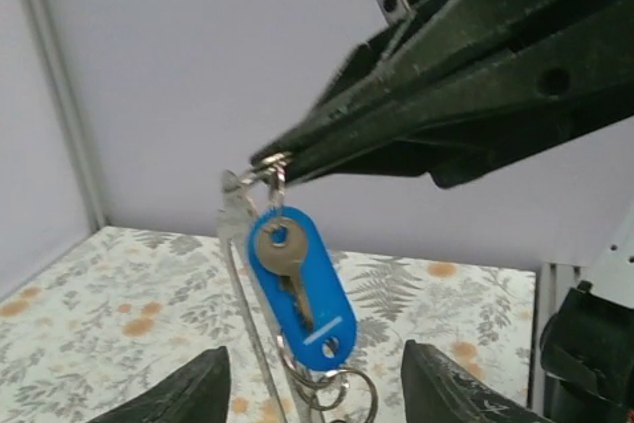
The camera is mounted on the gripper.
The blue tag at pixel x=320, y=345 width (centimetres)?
2.0 cm
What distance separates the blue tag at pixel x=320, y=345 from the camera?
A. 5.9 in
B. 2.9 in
A.
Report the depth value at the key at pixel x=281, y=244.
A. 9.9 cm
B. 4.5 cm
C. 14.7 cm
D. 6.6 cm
C.
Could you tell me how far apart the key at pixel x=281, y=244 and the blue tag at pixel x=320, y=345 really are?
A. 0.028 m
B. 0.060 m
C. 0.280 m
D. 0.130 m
A.
